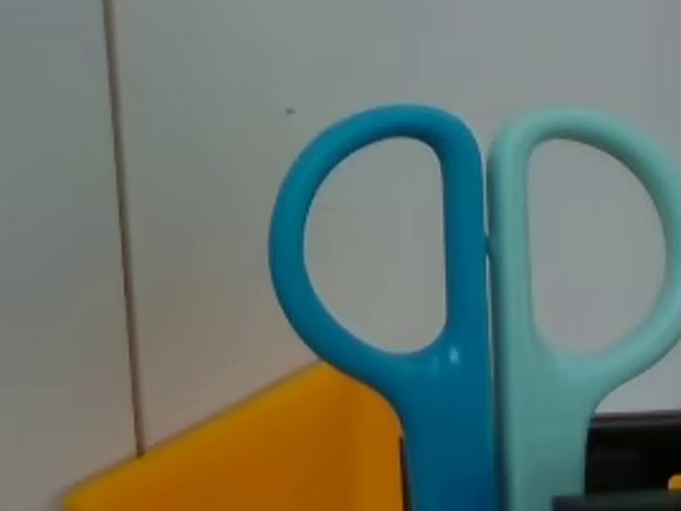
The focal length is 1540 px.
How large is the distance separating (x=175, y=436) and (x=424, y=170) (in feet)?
0.48

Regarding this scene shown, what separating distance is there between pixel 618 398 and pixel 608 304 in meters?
0.05

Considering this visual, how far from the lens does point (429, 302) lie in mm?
589

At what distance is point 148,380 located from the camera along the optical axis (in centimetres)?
46.9

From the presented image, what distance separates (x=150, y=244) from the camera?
0.46 meters

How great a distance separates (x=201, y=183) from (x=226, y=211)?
0.02m

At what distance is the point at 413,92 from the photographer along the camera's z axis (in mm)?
555

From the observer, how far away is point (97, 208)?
1.433ft

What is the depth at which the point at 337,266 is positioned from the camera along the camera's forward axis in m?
0.54

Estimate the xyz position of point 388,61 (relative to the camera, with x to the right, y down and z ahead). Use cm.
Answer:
(1.7, -6.7, 53.9)

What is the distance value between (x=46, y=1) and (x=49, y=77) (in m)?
0.02

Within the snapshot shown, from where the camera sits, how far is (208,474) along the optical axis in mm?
481

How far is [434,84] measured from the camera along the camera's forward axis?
564 millimetres

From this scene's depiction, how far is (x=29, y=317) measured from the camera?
0.42m

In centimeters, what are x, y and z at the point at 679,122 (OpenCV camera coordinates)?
(15.3, -6.1, 73.0)

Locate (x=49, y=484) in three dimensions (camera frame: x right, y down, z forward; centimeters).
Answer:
(-8.3, 6.6, 44.2)

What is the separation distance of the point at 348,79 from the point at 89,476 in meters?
0.16
